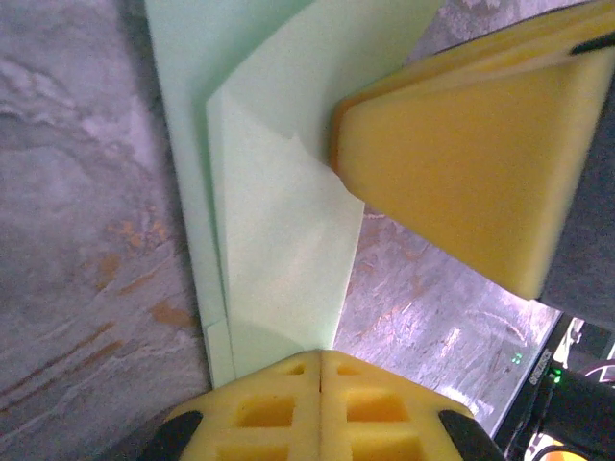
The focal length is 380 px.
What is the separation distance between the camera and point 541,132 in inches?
1.88

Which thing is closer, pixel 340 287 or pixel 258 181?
pixel 258 181

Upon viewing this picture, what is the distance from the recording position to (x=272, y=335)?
0.257ft

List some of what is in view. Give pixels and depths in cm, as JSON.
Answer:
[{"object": "folded pale green paper sheet", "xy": [279, 240], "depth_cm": 7.2}]

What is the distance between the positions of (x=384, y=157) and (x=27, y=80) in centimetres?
5.0

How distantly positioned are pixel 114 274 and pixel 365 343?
77 mm

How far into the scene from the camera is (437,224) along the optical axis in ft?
0.201

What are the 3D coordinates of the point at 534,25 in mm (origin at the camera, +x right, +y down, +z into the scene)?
(40, -37, 68)

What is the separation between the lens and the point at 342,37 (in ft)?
0.229

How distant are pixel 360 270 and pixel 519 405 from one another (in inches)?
11.30

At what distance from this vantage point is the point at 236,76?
5.7 centimetres

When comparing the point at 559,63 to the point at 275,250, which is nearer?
the point at 559,63

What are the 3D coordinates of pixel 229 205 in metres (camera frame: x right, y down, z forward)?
(-0.014, -0.004, 0.062)

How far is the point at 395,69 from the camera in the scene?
0.275 ft

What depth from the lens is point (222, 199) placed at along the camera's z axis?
6.1 centimetres

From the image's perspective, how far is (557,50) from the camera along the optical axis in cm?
5.0

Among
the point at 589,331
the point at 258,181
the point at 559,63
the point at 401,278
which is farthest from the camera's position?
the point at 589,331

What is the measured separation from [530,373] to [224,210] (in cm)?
35.6
